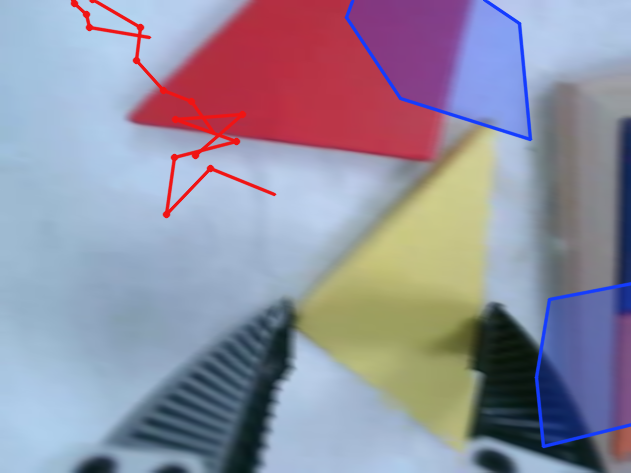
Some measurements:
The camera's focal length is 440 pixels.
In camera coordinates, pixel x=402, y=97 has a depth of 10 centimeters.
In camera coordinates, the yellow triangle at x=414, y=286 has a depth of 12 centimeters.
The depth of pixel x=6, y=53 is 11 centimeters.
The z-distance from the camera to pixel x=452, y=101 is 11 centimeters.
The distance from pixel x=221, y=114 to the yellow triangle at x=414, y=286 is 6 centimeters.
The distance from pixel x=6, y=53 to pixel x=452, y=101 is 11 centimeters.
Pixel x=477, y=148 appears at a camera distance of 11 centimeters.
